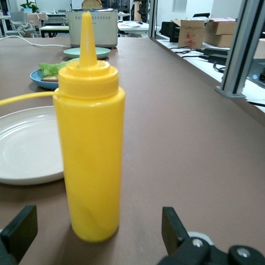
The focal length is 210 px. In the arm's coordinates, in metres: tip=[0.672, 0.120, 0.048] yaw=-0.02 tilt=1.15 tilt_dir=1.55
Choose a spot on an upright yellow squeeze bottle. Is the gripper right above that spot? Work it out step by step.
Upright yellow squeeze bottle: pixel (91, 160)
Spot straight below the gripper: (101, 211)
Gap right in the picture: about -0.005 m
Gap up in the picture: about 0.004 m
Picture right, in the arm's axes = (cos(yaw), sin(yaw)) = (cos(-0.02), sin(-0.02)) = (1.000, -0.020)
Picture up, in the arm's axes = (-sin(yaw), cos(yaw)) = (0.020, 1.000)
Move = gap right * picture right + gap up * picture up = -0.005 * (1.000, -0.020) + 0.004 * (0.020, 1.000) = (-0.005, 0.004) m
Target = tip + move = (0.672, 0.120) + (-0.005, 0.004) = (0.667, 0.124) m
Length of the move = sqrt((-0.005)^2 + 0.004^2) = 0.006 m
Lined up (within 0.02 m)? 0.006 < 0.02, so yes
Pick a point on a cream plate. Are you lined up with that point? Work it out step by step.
Cream plate: pixel (15, 147)
Spot straight below the gripper: (101, 211)
Gap right in the picture: about -0.135 m
Gap up in the picture: about 0.149 m
Picture right, in the arm's axes = (cos(yaw), sin(yaw)) = (cos(-0.02), sin(-0.02)) = (1.000, -0.020)
Picture up, in the arm's axes = (-sin(yaw), cos(yaw)) = (0.020, 1.000)
Move = gap right * picture right + gap up * picture up = -0.135 * (1.000, -0.020) + 0.149 * (0.020, 1.000) = (-0.132, 0.152) m
Target = tip + move = (0.672, 0.120) + (-0.132, 0.152) = (0.540, 0.272) m
Length of the move = sqrt((-0.132)^2 + 0.152^2) = 0.201 m
Lined up (within 0.02 m)? 0.201 >= 0.02, so no
